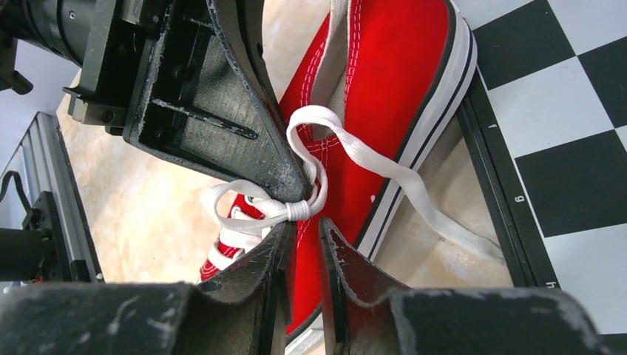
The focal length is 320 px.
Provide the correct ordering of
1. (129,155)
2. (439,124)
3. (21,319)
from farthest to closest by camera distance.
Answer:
1. (129,155)
2. (439,124)
3. (21,319)

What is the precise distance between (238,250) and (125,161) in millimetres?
266

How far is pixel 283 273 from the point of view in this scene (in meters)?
0.090

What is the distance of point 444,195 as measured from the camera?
0.173m

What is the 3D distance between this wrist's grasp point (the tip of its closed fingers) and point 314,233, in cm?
1.3

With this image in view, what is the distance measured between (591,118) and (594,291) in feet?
0.222

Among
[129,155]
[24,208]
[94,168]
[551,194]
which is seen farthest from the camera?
[24,208]

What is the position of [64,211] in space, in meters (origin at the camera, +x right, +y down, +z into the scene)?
(-0.336, 0.042, 0.426)

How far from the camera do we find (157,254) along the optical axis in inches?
11.77

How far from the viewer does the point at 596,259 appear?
11.9cm

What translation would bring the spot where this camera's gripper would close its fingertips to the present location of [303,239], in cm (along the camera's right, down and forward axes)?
(-0.1, 1.0, 1.3)

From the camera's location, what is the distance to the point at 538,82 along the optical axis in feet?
0.466

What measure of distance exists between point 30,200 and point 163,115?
501 millimetres

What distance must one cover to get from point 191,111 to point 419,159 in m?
0.113

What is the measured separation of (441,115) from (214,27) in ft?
0.356

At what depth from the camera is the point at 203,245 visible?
0.876 ft

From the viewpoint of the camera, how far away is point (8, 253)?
1.191 ft

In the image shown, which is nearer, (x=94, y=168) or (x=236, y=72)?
(x=236, y=72)

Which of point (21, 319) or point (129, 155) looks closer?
point (21, 319)

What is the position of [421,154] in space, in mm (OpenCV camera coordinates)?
(54, -12, 159)

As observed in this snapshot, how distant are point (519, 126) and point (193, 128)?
151 mm

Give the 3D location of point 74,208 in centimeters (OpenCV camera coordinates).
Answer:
(-31.6, 3.8, 41.7)

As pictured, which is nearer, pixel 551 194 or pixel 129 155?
pixel 551 194

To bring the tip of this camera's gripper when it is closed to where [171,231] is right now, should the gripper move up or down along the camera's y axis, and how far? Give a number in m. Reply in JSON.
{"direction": "down", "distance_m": 0.028}

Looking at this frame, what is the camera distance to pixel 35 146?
0.545 meters

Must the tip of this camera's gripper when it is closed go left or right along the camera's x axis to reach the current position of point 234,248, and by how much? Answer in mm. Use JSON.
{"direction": "left", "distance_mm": 41}

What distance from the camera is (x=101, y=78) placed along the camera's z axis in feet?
0.439
